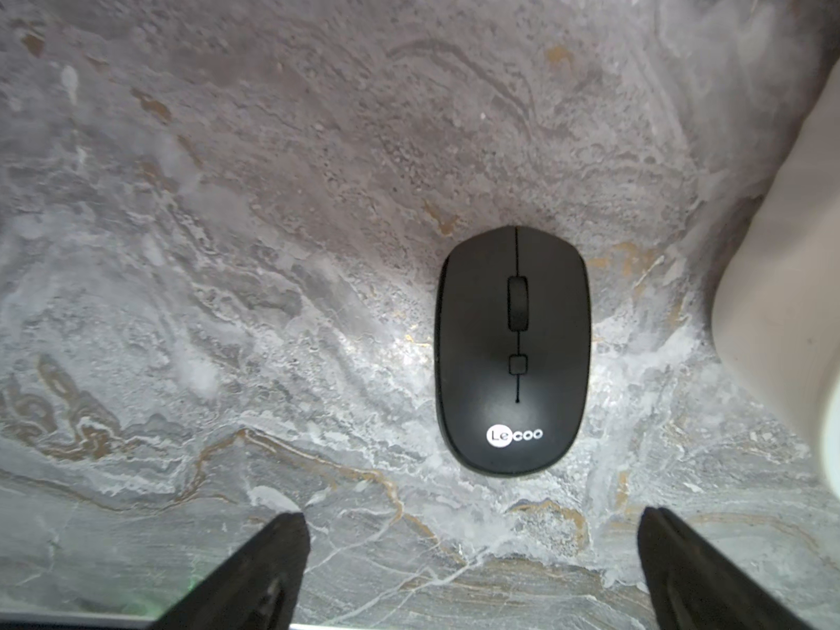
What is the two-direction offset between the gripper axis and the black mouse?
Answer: 0.5 in right, 1.1 in up
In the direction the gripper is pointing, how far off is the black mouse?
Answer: 1.7 in
